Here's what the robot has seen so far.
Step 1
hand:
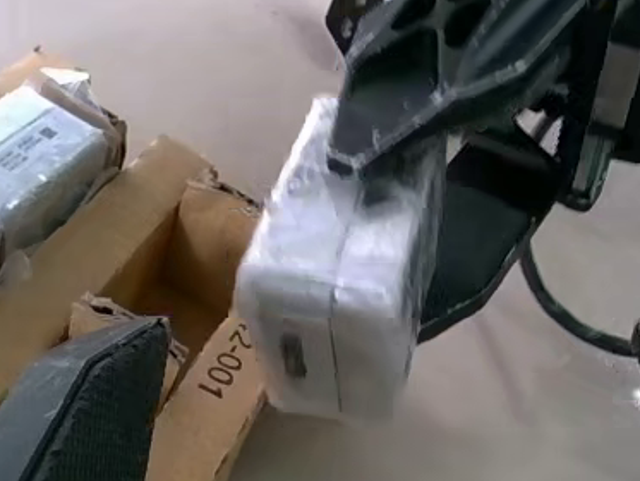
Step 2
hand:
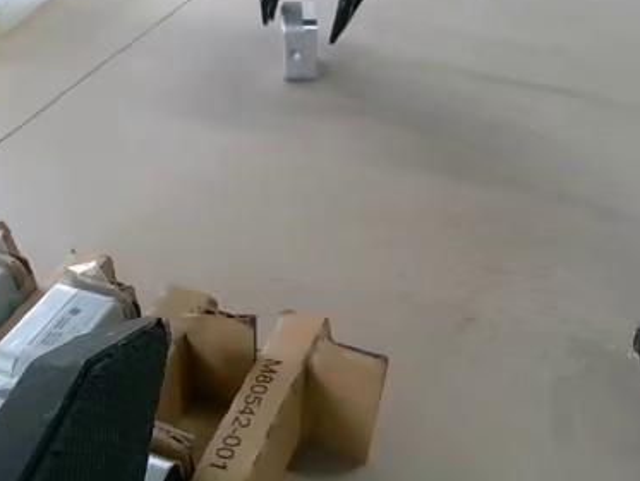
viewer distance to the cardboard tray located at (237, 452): 19 cm
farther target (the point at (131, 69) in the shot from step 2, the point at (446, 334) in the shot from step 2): The point at (131, 69) in the shot from step 2
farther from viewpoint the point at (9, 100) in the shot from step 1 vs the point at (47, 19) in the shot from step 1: The point at (47, 19) in the shot from step 1
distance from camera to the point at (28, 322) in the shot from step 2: 21 cm
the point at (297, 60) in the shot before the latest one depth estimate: 30 cm
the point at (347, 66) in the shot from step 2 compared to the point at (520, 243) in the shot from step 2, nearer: The point at (520, 243) in the shot from step 2
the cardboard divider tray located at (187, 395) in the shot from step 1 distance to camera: 14 cm
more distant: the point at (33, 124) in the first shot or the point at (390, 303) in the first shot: The point at (33, 124) in the first shot
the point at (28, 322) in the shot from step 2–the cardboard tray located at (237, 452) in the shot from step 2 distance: 8 cm
